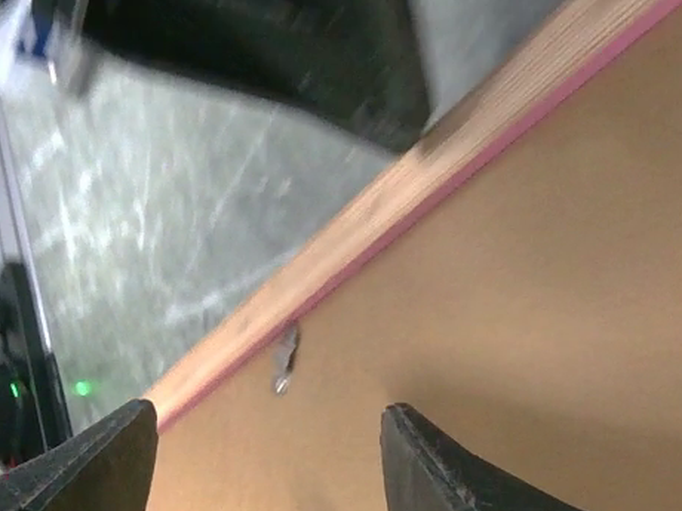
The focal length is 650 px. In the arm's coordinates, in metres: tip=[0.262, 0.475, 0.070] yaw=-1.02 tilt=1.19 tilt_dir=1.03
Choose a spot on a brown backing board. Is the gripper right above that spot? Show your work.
Brown backing board: pixel (633, 316)
Where the gripper would land: (395, 413)
Offset right in the image ~ 0.064 m
Offset up in the image ~ 0.020 m
Image right, in the arm's axes = (cos(yaw), sin(yaw)) = (cos(-1.02), sin(-1.02)) = (0.523, -0.852)
Image up, in the arm's axes = (-sin(yaw), cos(yaw)) = (0.852, 0.523)
Move = offset right * image right + offset up * image up = 0.064 * (0.523, -0.852) + 0.020 * (0.852, 0.523) = (0.051, -0.044) m
Target = tip + move = (0.262, 0.475) + (0.051, -0.044) = (0.313, 0.431) m
Distance to move = sqrt(0.051**2 + (-0.044)**2) = 0.067 m
Lined up (within 0.02 m)? 0.067 >= 0.02, so no
